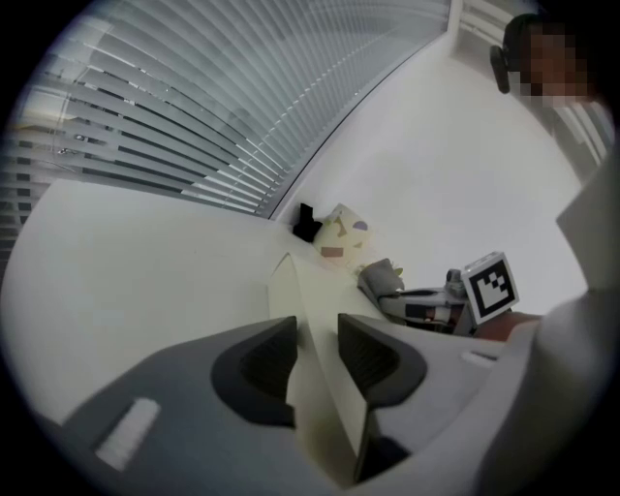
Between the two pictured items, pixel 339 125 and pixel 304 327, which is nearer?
pixel 304 327

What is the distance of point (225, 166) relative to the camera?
0.272 meters

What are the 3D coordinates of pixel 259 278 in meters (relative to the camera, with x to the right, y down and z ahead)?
(-0.075, 0.046, 0.199)

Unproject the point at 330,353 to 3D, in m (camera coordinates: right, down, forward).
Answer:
(0.015, 0.081, 0.096)

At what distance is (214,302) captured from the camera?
0.399 feet

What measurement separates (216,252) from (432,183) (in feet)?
2.637

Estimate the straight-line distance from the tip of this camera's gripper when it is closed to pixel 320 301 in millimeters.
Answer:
24

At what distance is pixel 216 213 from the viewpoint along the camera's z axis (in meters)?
0.266

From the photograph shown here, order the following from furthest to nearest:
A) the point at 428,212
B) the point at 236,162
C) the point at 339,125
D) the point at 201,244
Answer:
the point at 428,212 > the point at 339,125 > the point at 236,162 > the point at 201,244

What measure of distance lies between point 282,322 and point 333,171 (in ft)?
1.936

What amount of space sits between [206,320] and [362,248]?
1.726 feet

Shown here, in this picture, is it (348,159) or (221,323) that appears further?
(348,159)

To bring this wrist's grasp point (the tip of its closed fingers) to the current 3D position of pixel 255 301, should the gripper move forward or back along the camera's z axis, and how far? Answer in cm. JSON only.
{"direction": "forward", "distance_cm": 4.9}

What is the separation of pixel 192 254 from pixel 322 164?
46.7cm

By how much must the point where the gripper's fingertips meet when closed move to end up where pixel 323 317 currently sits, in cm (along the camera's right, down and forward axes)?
(0.2, 0.8, 1.0)

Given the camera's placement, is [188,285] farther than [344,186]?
No

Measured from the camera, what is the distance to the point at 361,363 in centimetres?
6.7

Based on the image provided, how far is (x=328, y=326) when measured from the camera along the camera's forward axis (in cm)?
11.5

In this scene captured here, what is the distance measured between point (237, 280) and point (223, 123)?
289 millimetres

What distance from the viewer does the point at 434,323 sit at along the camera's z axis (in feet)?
0.499

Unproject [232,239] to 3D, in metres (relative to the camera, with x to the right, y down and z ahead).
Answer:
(-0.135, -0.012, 0.234)

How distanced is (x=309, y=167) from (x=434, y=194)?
55.7 centimetres

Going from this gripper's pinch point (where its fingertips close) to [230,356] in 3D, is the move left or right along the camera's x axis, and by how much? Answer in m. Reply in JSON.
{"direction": "left", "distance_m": 0.038}

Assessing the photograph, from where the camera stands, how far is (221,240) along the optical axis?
0.209 meters

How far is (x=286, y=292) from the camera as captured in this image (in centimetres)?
14.4

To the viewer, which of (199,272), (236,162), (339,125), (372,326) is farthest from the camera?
(339,125)

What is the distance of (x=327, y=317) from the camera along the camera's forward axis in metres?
0.123
